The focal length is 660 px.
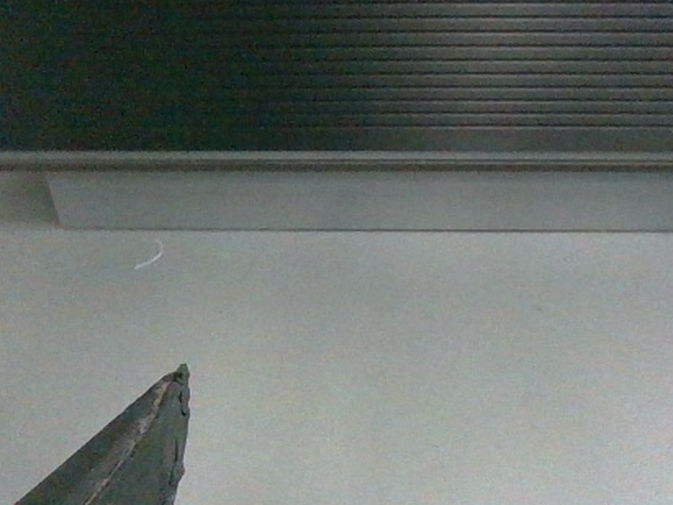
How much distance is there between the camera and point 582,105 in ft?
3.393

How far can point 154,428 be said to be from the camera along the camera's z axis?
90 mm

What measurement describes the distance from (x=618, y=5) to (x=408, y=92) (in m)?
0.343

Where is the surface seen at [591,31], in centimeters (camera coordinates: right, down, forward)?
(39.1, -33.8, 97.1)

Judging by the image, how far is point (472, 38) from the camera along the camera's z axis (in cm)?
99.7

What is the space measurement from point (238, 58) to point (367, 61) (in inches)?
8.55

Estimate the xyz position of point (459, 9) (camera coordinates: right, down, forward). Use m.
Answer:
(0.187, -0.371, 0.980)

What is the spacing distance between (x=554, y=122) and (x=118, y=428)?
3.502 feet

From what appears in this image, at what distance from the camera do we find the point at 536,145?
3.607ft

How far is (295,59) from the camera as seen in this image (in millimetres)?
1081

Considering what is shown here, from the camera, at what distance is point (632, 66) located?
39.16 inches

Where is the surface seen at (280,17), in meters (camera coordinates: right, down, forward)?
(-0.085, -0.365, 1.021)

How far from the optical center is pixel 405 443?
832 mm

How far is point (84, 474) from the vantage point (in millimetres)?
80

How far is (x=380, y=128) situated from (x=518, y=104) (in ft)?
0.760

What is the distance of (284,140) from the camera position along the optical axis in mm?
1154

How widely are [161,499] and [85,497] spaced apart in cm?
1.7
